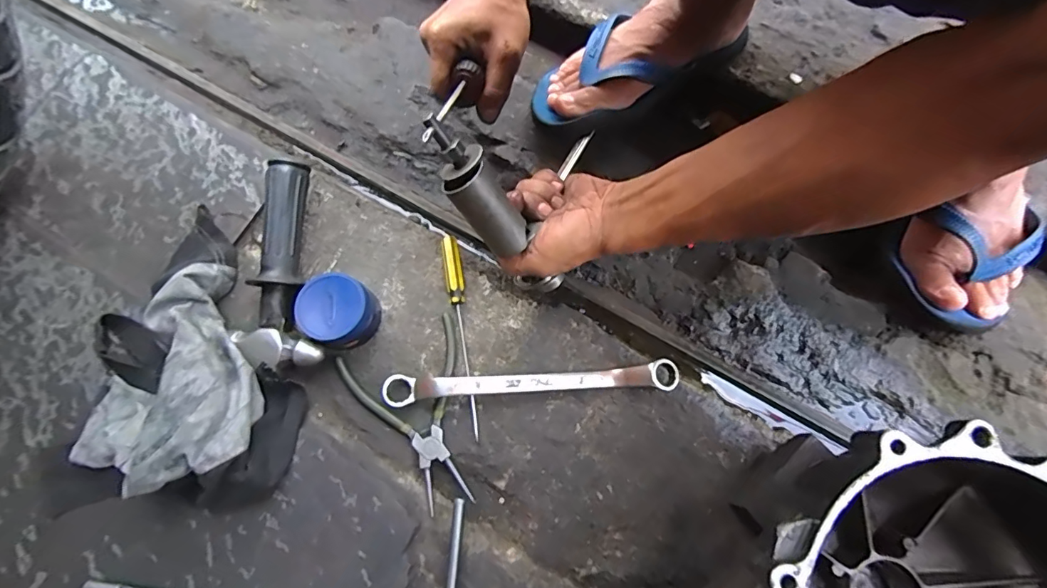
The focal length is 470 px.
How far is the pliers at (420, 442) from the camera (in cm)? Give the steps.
Edges: (448, 313), (430, 516)
Actual size across the view ~ 17.9 cm
Apparent size = sqrt((448 - 430)**2 + (516 - 313)**2) = 204 px
Depth = focal length * actual size / apparent size = 470 * 17.9 / 204 = 41.2 cm
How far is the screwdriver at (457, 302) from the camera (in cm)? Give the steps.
Edges: (448, 234), (477, 442)
Actual size across the view ~ 19.2 cm
Apparent size = sqrt((477 - 448)**2 + (442 - 234)**2) = 210 px
Depth = focal length * actual size / apparent size = 470 * 19.2 / 210 = 43.0 cm
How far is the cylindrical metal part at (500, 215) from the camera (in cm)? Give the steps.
Edges: (425, 119), (549, 292)
Actual size across the view ~ 16.8 cm
Apparent size = sqrt((549 - 425)**2 + (292 - 119)**2) = 213 px
Depth = focal length * actual size / apparent size = 470 * 16.8 / 213 = 37.1 cm
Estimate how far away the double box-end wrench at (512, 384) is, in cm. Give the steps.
Edges: (380, 392), (679, 375)
Actual size across the view ~ 26.4 cm
Apparent size = sqrt((679 - 380)**2 + (392 - 375)**2) = 299 px
Depth = focal length * actual size / apparent size = 470 * 26.4 / 299 = 41.5 cm
